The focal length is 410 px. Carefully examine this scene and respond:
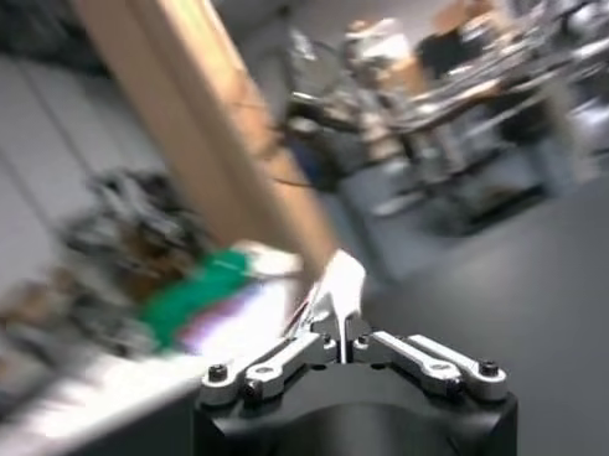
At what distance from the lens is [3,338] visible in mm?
3378

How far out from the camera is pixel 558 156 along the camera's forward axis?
2809 mm

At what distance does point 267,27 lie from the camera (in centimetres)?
648.9

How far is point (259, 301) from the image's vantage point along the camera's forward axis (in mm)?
875

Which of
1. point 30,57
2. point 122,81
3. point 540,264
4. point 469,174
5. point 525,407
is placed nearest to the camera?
point 525,407

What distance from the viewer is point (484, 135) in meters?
3.73

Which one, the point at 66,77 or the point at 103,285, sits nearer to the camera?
the point at 103,285

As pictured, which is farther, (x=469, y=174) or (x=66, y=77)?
(x=66, y=77)

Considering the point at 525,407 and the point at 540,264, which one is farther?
the point at 540,264

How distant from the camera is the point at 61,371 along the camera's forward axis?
3.896 ft

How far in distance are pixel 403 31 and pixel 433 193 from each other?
164.87 inches

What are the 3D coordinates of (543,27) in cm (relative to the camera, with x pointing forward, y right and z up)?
(254.4, 154.8, 129.4)

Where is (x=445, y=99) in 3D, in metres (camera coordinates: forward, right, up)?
(2.302, 0.813, 0.737)

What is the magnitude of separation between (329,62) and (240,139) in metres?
6.28

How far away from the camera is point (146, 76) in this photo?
144.1 centimetres

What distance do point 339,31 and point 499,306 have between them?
6.91 metres

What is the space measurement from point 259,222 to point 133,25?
77.4 cm

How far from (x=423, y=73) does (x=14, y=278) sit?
406.2 centimetres

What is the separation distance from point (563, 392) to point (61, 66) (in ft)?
20.98

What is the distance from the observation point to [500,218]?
2404mm

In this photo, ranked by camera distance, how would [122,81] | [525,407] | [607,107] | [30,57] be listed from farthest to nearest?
[30,57] → [607,107] → [122,81] → [525,407]

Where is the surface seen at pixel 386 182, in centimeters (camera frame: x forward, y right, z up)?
(464.0, 94.1, 51.8)

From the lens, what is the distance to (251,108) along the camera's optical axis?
1.65 metres
